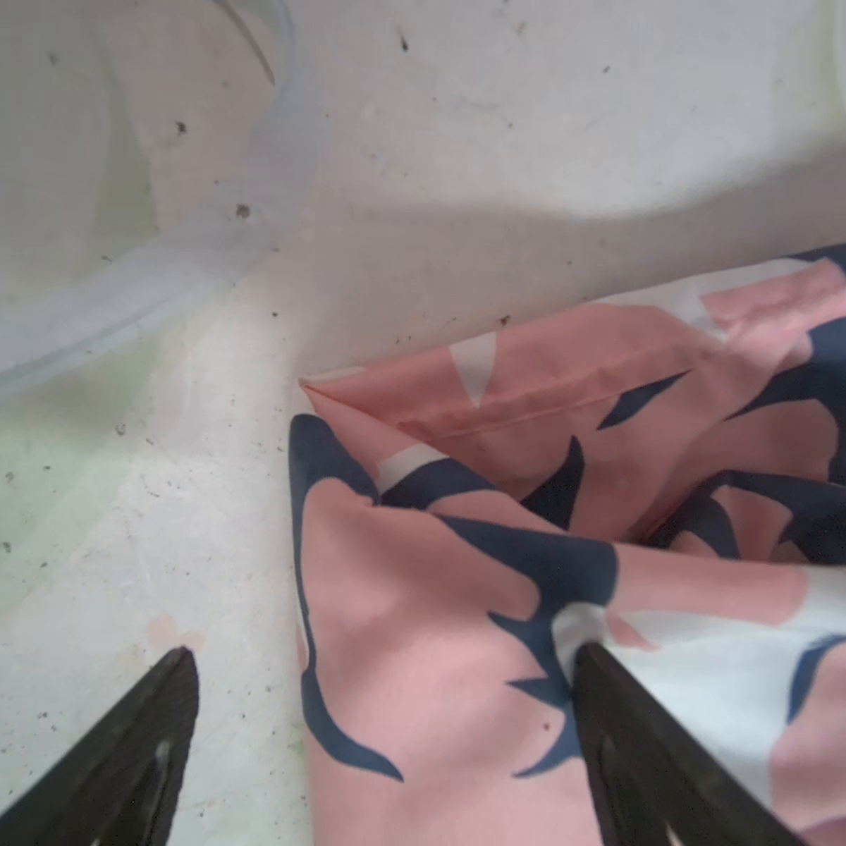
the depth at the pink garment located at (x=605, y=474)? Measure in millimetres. 131 mm
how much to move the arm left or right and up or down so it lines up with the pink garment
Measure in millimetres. right: 61 mm / up: 14 mm
